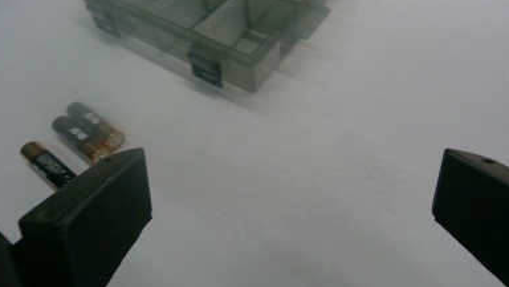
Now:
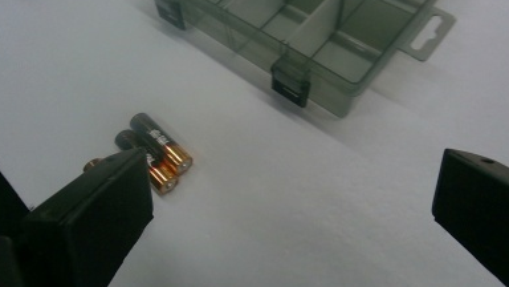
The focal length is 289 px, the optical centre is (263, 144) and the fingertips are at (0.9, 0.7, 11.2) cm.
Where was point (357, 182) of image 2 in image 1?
[266, 141]
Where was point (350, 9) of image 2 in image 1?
[258, 13]
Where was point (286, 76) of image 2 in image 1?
[200, 59]
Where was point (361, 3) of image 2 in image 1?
[268, 7]
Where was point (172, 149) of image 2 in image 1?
[105, 127]
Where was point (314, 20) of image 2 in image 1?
[222, 16]
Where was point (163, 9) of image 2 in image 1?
[100, 21]
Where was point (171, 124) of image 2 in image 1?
[105, 111]
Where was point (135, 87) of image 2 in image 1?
[73, 83]
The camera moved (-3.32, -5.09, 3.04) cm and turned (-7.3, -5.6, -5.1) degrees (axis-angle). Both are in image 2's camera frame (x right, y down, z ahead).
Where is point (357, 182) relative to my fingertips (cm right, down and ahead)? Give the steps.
Match in image 1: (266, 141)
Lens distortion: small
Corrected for the turn = (266, 141) rotated by (7.3, 5.6, 5.1) degrees = (296, 105)
Shift in y = 105 - 182 = -77 px
Pixels from centre = 105 - 144 = -39 px
Depth = (focal length · move down - pixels from centre · move ahead) / shift = (289 · (-5.09) - (-39) · 3.04) / (-77) = (-1471.01 - (-118.56)) / (-77) = -1352.45 / (-77) = 17.6 cm
Right of the camera = (x - centre x) · depth / focal length = (357 - 263) · 17.6 / 289 = 5.7 cm
Down from the camera = (y - centre y) · depth / focal length = (182 - 144) · 17.6 / 289 = 2.3 cm
From the fingertips = (right, down, depth) - fingertips = (5.7, 2.3, 17.6) - (0.9, 0.7, 11.2) = (4.8, 1.6, 6.4) cm
Would closing now pinch that exact spot? no
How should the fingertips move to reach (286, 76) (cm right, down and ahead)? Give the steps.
Match in image 1: (200, 59)
Lens distortion: small
Corrected for the turn = (200, 59) rotated by (7.3, 5.6, 5.1) degrees = (236, 15)
Shift in y = 15 - 76 = -61 px
Pixels from centre = 15 - 144 = -129 px
Depth = (focal length · move down - pixels from centre · move ahead) / shift = (289 · (-5.09) - (-129) · 3.04) / (-61) = (-1471.01 - (-392.16)) / (-61) = -1078.85 / (-61) = 17.7 cm
Right of the camera = (x - centre x) · depth / focal length = (286 - 263) · 17.7 / 289 = 1.4 cm
Down from the camera = (y - centre y) · depth / focal length = (76 - 144) · 17.7 / 289 = -4.2 cm
From the fingertips = (right, down, depth) - fingertips = (1.4, -4.2, 17.7) - (0.9, 0.7, 11.2) = (0.5, -4.9, 6.5) cm
Would closing now pinch that exact spot? no
